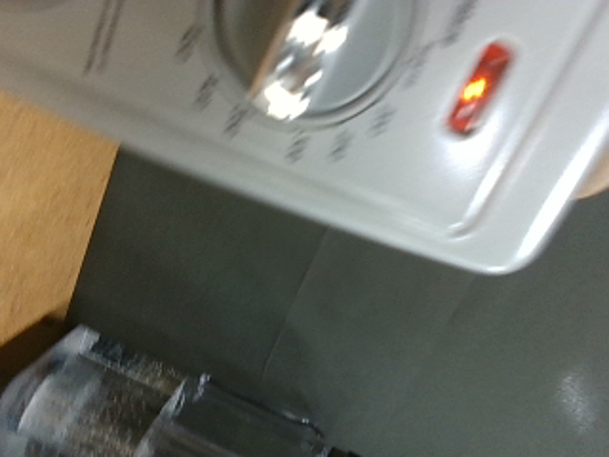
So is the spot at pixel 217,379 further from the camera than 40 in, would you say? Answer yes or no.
No.

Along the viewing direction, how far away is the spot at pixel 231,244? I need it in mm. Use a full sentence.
The range from the camera to the spot at pixel 231,244 is 511 mm.

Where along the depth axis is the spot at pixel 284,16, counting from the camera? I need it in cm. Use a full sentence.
In this image, the depth of the spot at pixel 284,16 is roughly 10 cm.

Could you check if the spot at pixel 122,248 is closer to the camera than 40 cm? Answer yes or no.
No.

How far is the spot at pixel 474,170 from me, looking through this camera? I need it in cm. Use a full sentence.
Seen from the camera, the spot at pixel 474,170 lies at a depth of 13 cm.

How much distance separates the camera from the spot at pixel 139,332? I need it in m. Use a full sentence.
Relative to the camera, the spot at pixel 139,332 sits at a depth of 0.56 m.

